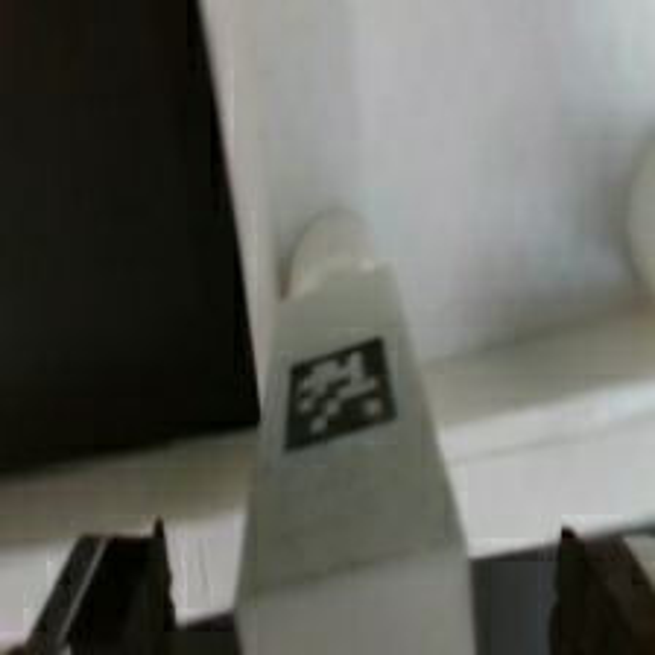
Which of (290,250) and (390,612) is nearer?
(390,612)

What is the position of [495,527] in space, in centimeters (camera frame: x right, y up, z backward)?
(5.1, -3.6, -14.5)

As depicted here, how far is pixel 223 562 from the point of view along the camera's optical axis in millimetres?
141

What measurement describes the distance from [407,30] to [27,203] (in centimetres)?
12.1

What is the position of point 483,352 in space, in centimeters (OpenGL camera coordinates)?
(5.3, -0.6, -16.0)

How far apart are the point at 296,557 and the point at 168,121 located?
10.2 cm

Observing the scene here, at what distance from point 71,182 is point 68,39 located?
2.4 cm

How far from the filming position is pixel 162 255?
0.491ft

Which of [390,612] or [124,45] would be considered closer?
[390,612]

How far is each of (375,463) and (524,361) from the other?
3.85 inches

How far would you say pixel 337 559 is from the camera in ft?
0.210

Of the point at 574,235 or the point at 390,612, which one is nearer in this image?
the point at 390,612

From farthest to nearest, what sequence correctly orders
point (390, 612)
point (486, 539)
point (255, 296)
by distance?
point (486, 539) > point (255, 296) > point (390, 612)

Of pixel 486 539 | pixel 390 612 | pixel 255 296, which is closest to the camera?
pixel 390 612

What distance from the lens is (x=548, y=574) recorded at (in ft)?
0.612

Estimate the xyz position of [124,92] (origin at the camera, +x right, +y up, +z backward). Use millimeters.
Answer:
(-62, 39, -139)

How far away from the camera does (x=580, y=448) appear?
0.141 meters

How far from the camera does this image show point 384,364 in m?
0.091

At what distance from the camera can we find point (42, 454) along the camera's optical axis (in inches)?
6.38

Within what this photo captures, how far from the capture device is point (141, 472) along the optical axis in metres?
0.158

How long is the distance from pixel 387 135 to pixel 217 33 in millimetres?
56

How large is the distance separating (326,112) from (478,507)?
8.3 centimetres

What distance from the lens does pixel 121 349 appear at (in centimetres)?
15.5
